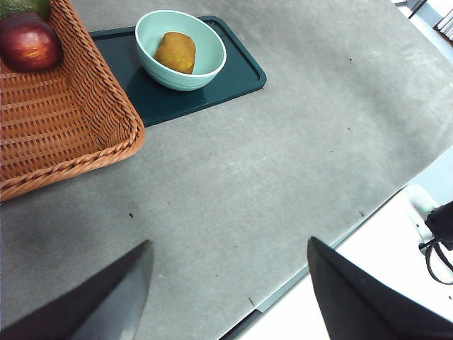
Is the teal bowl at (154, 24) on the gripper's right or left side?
left
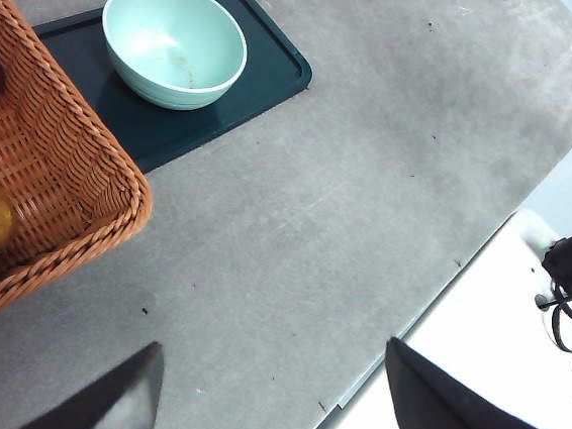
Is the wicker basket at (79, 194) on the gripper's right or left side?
left
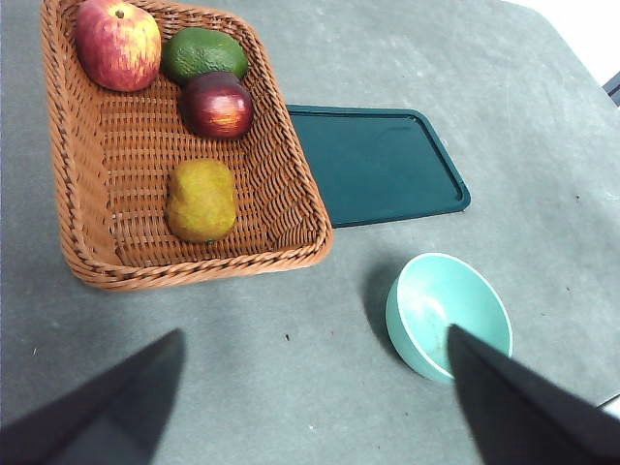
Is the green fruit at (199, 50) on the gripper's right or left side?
left
